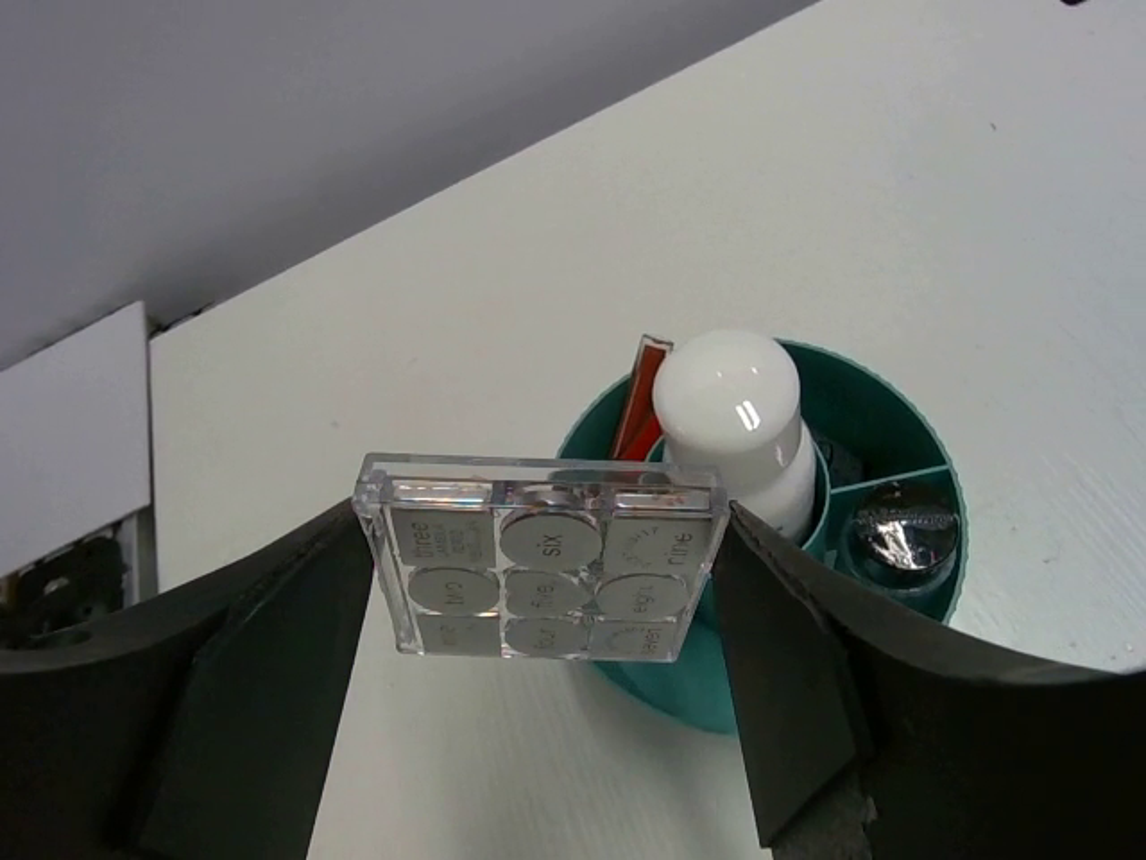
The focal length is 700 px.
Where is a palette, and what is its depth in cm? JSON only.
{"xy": [563, 559], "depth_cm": 14.0}
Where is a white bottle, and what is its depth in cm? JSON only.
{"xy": [726, 389], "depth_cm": 17.0}
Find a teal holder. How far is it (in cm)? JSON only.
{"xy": [849, 404], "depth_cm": 28.2}
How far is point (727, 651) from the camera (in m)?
0.14
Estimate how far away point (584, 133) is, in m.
0.51
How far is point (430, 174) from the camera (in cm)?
55.8
